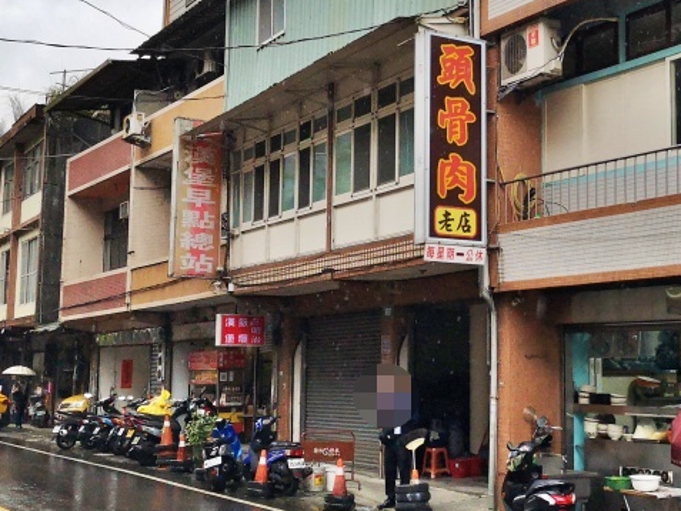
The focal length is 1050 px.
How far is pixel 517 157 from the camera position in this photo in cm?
1495

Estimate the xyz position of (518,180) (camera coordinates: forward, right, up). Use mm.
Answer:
(14807, 2551, 1073)

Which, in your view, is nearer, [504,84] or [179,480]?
[504,84]

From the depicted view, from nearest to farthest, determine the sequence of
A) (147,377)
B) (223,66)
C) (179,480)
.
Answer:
(179,480) < (223,66) < (147,377)

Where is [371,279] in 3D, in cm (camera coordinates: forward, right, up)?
(1862, 57, -41)

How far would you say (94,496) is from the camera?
1705 centimetres

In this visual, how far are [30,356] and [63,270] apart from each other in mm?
9486

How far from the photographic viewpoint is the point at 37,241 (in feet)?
125

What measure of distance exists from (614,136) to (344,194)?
21.8 ft

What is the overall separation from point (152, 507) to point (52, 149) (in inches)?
934

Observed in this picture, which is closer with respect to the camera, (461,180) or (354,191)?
(461,180)

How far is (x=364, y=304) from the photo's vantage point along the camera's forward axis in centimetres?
1990

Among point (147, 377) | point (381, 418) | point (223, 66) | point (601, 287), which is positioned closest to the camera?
point (601, 287)

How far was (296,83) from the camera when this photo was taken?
19.8 m

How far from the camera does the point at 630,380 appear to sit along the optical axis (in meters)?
13.5

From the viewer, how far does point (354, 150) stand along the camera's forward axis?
19.2 meters

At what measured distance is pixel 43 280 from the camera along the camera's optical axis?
3639 centimetres

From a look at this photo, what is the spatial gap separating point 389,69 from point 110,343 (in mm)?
17745

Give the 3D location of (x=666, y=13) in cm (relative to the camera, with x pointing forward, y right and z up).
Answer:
(1322, 423, 316)

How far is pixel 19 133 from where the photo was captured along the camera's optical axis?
39738 mm

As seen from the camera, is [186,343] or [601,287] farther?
[186,343]

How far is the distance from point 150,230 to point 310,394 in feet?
26.2

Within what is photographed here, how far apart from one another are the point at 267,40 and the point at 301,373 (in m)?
7.10
